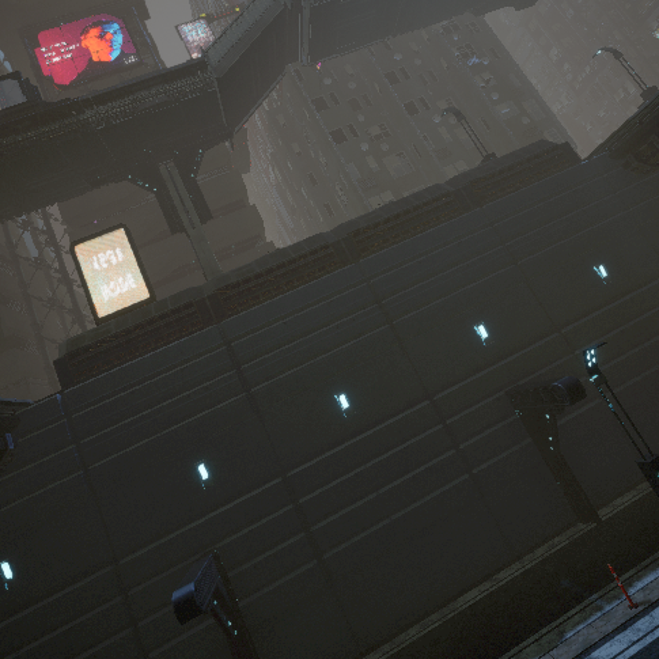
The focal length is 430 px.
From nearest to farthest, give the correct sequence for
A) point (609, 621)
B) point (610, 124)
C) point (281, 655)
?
point (609, 621) < point (281, 655) < point (610, 124)

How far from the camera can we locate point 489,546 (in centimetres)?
1590

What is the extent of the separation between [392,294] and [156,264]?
17379 mm

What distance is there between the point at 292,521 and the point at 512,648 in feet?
22.9

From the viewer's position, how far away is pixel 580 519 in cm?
1595

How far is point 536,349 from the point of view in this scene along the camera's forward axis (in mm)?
17269

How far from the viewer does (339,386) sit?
54.4 ft

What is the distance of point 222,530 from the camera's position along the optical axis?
15.1 meters

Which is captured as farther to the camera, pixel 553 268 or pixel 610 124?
pixel 610 124

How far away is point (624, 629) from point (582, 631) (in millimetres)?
925

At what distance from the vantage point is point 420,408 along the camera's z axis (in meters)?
16.4

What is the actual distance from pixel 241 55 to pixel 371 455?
1954 cm

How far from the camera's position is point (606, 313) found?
1782cm

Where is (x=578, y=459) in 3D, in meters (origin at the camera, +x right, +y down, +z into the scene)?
(9.13, 4.69, 16.76)

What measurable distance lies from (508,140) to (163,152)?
23.9 meters

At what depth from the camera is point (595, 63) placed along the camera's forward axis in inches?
2301

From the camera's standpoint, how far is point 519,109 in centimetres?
3144

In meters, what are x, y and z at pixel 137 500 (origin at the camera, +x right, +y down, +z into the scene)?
(-6.53, 5.74, 15.26)

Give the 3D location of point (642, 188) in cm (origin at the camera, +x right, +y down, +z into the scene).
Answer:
(1392, -638, 1921)

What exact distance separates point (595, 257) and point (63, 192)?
25870mm

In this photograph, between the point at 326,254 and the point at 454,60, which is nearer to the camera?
the point at 326,254

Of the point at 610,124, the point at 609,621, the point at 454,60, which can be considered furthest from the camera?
the point at 610,124

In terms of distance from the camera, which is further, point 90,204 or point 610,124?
point 610,124
